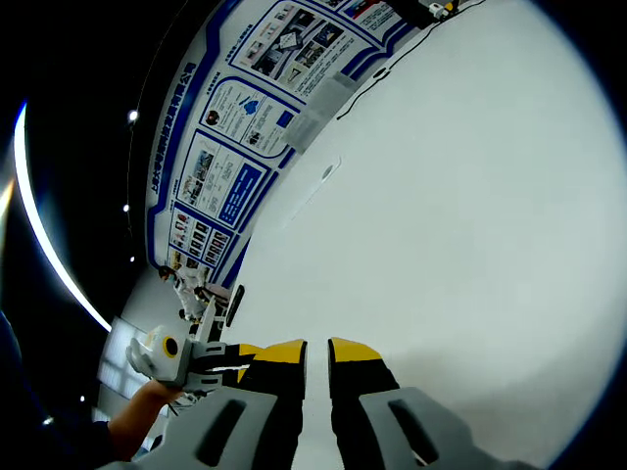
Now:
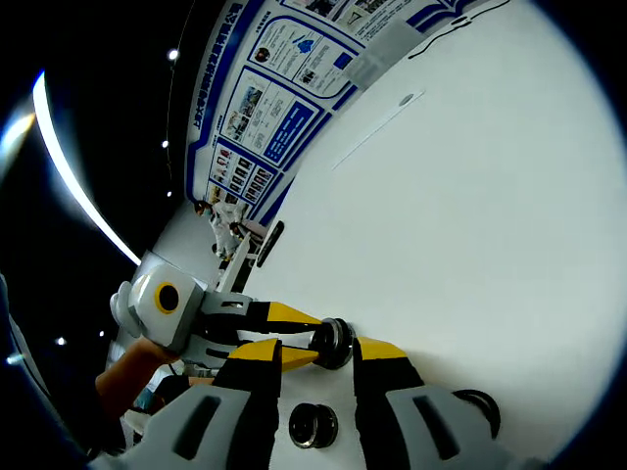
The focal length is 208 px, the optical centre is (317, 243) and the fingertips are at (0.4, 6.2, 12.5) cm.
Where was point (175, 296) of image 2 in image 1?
[175, 345]
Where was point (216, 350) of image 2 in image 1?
[208, 379]
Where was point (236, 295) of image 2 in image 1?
[215, 343]
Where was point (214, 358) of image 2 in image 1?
[208, 385]
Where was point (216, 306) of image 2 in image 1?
[202, 352]
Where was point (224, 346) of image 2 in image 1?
[215, 375]
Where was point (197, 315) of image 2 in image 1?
[190, 359]
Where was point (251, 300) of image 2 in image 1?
[226, 344]
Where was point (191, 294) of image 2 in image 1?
[184, 344]
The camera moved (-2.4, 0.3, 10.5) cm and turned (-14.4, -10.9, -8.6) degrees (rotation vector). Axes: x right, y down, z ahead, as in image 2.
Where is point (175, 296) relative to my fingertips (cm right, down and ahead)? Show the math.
Same point in image 1: (175, 345)
Lens distortion: too large to triangulate
Estimated depth ≈ 15.0 cm
Right of the camera ≈ -12.7 cm
Down from the camera ≈ 4.7 cm
Offset = (right, down, depth) - fingertips = (-12.7, 4.7, 15.0) - (0.4, 6.2, 12.5) = (-13.1, -1.5, 2.5) cm
Is that point where the fingertips would close? no
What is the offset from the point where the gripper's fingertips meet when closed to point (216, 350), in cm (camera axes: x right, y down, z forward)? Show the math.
Same point in image 1: (208, 379)
Lens distortion: too large to triangulate
Estimated depth ≈ 15.0 cm
Right of the camera ≈ -9.0 cm
Down from the camera ≈ 9.4 cm
Offset = (right, down, depth) - fingertips = (-9.0, 9.4, 15.0) - (0.4, 6.2, 12.5) = (-9.4, 3.2, 2.5) cm
Is that point where the fingertips would close? no
